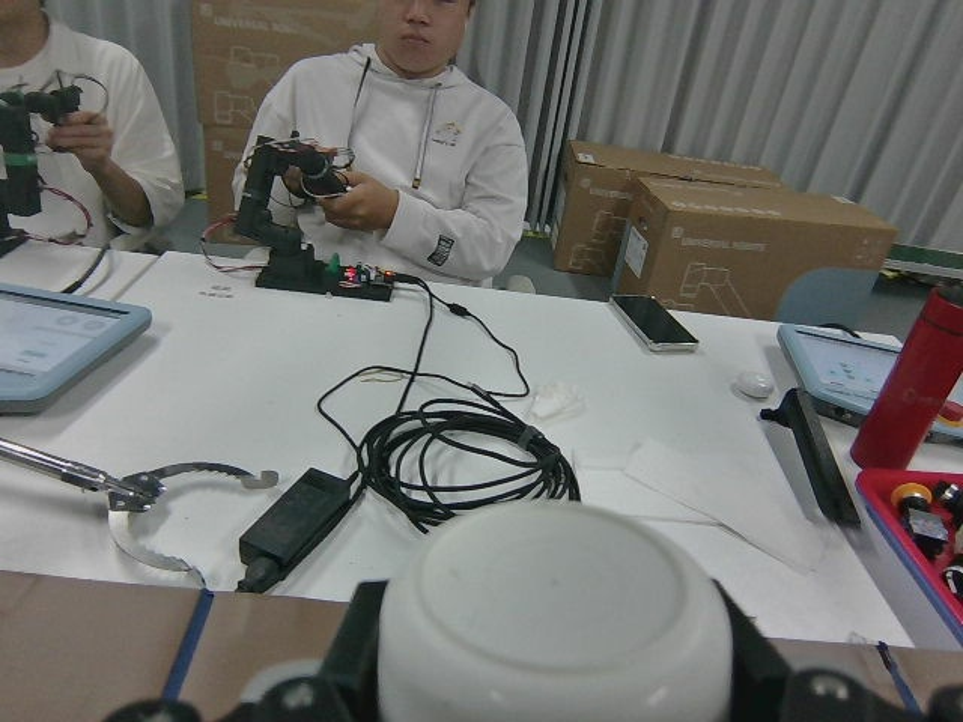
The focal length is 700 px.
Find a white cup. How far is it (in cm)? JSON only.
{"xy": [533, 609], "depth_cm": 11.4}
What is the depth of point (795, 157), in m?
3.296
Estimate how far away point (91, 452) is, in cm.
68.3
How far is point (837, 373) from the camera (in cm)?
95.4
